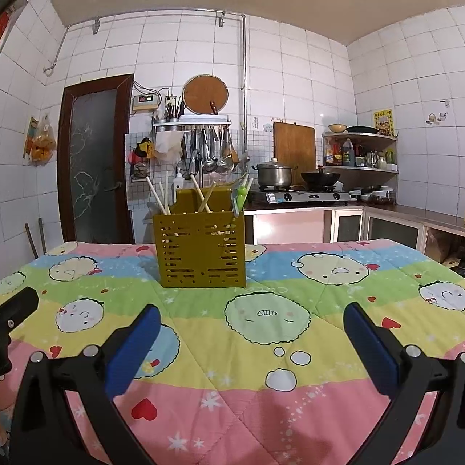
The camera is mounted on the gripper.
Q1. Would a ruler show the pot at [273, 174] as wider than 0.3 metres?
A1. No

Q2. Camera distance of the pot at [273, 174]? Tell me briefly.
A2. About 1.46 metres from the camera.

